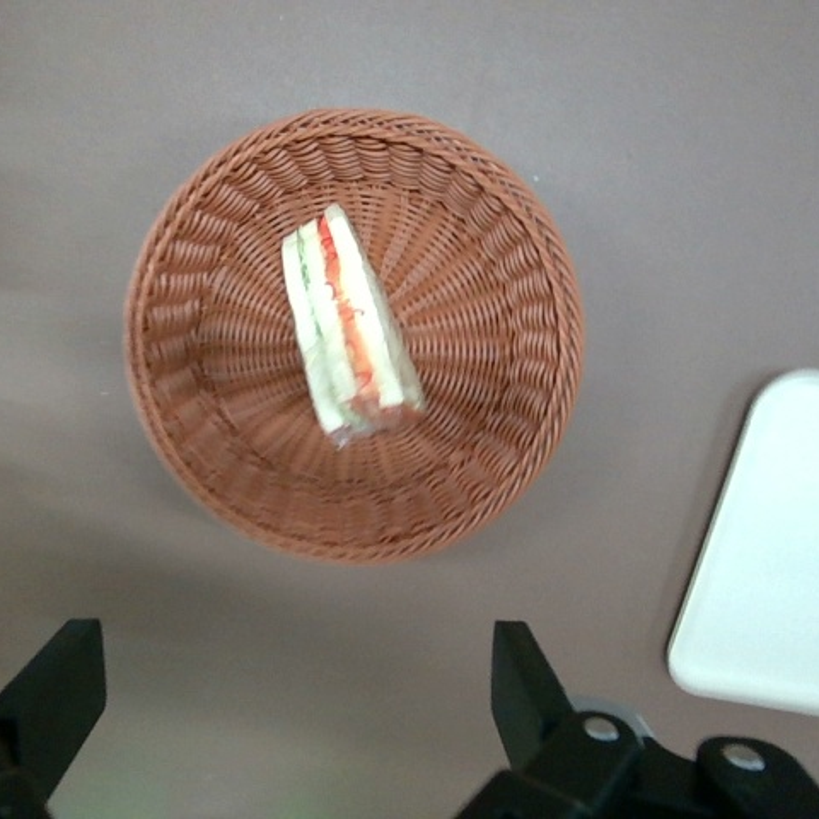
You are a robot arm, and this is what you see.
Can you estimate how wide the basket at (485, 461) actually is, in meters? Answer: 0.290 m
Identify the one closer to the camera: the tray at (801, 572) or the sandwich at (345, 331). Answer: The sandwich
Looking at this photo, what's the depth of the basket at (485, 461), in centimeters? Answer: 46.1 cm
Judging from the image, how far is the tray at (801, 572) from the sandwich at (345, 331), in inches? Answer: 16.1 in
